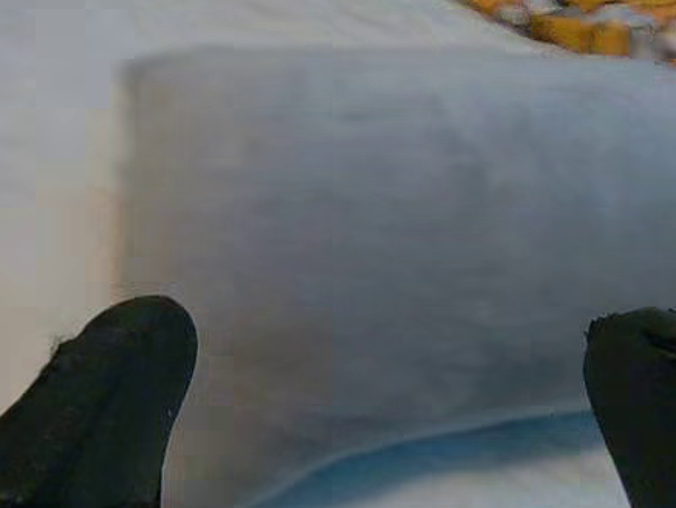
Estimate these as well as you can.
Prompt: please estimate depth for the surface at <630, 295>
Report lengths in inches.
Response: 9.6 in

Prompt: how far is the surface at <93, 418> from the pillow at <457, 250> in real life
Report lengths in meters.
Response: 0.177 m

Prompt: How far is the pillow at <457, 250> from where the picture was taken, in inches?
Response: 9.0 in

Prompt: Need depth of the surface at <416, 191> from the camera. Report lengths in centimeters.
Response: 23.7 cm

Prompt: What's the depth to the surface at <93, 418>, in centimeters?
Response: 6.5 cm

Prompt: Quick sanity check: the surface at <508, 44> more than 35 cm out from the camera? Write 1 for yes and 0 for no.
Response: 1

